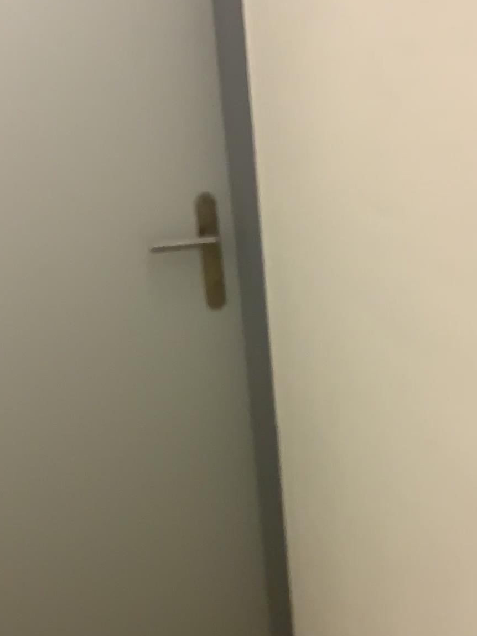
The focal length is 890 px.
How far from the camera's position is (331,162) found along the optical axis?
120 centimetres

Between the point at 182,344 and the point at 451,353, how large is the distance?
97cm

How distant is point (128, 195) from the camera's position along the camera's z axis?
1.69 meters

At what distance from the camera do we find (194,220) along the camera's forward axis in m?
1.73

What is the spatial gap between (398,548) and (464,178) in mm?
530

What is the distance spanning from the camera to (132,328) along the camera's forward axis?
1.78 m

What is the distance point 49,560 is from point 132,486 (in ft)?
0.79

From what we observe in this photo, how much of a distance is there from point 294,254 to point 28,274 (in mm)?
553

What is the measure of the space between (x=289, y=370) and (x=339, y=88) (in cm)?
58

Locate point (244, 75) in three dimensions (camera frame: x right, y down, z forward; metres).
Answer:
(0.01, -0.43, 1.59)

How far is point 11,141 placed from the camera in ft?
5.31

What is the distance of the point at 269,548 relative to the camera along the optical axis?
6.49 ft

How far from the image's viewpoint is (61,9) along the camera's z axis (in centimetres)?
157

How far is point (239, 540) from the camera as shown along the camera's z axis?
6.52ft

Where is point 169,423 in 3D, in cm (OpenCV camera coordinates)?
(-14, 22, 186)

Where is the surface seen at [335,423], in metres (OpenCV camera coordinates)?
(0.15, 0.16, 1.33)

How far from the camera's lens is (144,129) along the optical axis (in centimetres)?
166
